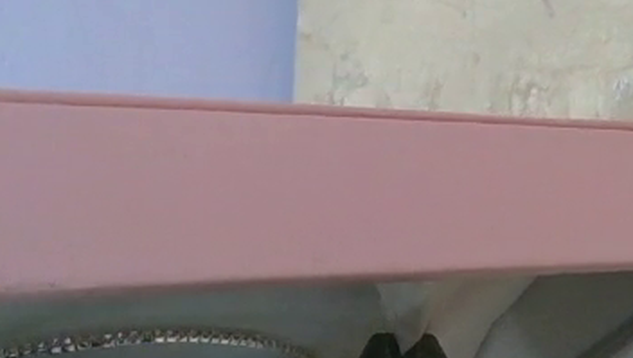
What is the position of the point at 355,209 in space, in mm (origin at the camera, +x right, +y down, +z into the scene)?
(6, 4, 109)

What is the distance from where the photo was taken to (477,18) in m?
0.33

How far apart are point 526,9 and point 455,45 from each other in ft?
0.17

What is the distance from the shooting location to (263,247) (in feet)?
0.34

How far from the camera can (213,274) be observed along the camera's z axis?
9.9cm

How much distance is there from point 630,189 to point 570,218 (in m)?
0.01

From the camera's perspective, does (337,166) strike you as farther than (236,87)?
No

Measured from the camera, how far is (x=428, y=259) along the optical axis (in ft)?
0.35

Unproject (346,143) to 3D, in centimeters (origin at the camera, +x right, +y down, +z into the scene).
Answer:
(0.5, -0.5, 11.7)

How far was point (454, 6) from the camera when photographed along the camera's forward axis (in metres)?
0.35

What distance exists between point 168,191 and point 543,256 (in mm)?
54

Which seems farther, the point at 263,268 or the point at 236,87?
the point at 236,87

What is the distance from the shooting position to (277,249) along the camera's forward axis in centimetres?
10.3

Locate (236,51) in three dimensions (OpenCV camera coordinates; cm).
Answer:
(-5.4, -8.8, 57.1)

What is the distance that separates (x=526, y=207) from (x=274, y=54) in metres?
0.47

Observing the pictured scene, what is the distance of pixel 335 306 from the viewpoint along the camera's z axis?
140mm

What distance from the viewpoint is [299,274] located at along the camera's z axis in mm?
101

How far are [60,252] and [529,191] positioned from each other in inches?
2.67

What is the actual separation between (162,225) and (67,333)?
0.151 ft

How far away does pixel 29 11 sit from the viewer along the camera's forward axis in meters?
0.53
